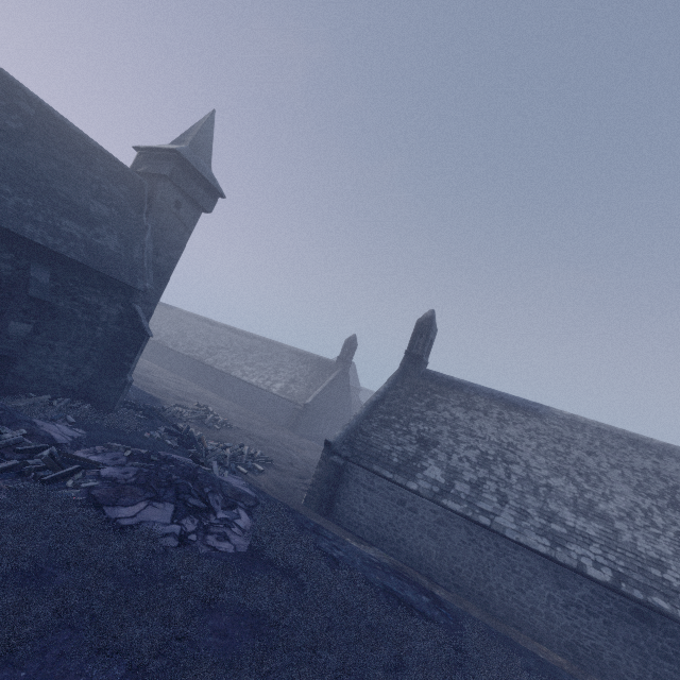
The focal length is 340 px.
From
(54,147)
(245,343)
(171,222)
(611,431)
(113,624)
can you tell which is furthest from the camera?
(245,343)

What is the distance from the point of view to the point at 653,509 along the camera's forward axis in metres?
13.9

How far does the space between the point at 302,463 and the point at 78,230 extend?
1885 centimetres

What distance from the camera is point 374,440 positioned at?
56.7ft

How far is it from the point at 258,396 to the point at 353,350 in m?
12.9

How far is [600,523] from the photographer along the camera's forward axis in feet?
44.0

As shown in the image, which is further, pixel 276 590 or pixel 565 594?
pixel 565 594

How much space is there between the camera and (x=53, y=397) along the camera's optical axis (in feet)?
52.7

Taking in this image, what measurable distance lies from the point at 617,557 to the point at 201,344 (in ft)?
154

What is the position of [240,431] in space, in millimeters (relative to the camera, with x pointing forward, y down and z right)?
(26641, 7201, -7784)

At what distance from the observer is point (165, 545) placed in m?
9.19

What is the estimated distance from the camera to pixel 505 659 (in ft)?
31.2

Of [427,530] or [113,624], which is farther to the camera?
[427,530]

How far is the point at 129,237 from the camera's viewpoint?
18.7m

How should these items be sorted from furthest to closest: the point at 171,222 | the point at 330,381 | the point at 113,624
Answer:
1. the point at 330,381
2. the point at 171,222
3. the point at 113,624

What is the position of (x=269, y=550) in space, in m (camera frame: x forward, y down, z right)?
(10.55, 6.55, -2.19)

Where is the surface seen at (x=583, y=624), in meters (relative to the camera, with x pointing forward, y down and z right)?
(11.63, 9.72, 8.34)

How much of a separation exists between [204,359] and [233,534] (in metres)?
36.5

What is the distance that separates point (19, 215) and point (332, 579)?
18062 millimetres

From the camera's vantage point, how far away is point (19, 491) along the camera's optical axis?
9125 millimetres

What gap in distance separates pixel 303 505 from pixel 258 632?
9340mm

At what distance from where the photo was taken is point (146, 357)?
1921 inches

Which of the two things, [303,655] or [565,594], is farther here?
[565,594]
